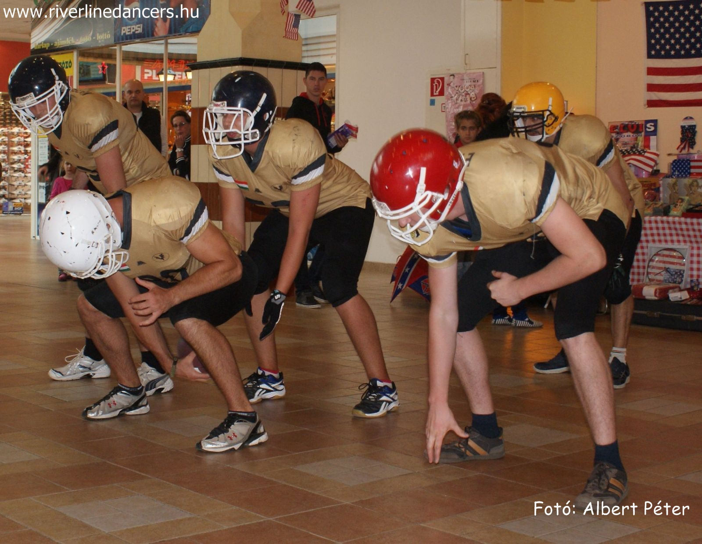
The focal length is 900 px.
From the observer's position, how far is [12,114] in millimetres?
24719

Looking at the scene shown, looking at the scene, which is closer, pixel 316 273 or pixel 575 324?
pixel 575 324

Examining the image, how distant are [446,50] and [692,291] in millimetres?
4705

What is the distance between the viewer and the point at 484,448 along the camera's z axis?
152 inches

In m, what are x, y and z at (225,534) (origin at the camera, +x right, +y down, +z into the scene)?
(-0.41, 0.87, 2.98)

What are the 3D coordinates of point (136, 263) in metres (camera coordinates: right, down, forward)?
(-0.90, -0.03, 3.80)

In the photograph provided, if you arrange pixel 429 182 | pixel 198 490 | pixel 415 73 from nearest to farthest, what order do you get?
pixel 429 182 → pixel 198 490 → pixel 415 73

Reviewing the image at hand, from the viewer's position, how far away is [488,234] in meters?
3.23

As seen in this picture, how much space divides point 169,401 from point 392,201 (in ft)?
8.21

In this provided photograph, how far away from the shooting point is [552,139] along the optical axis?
466cm

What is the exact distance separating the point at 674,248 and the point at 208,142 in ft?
17.1

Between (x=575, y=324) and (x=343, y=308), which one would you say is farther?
(x=343, y=308)

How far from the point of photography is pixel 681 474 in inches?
145

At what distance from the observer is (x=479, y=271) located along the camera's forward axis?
378cm

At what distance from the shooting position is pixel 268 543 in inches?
115

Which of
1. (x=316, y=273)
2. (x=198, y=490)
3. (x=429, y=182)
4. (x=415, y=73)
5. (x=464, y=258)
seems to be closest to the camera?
(x=429, y=182)

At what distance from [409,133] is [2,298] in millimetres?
7123

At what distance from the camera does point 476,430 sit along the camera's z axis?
3883 millimetres

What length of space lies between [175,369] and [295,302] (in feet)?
17.8

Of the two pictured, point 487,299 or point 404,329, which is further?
point 404,329

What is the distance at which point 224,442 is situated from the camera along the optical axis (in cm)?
394

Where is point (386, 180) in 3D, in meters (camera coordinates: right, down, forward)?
(0.11, -0.30, 2.92)

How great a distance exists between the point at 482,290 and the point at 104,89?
13.5 m
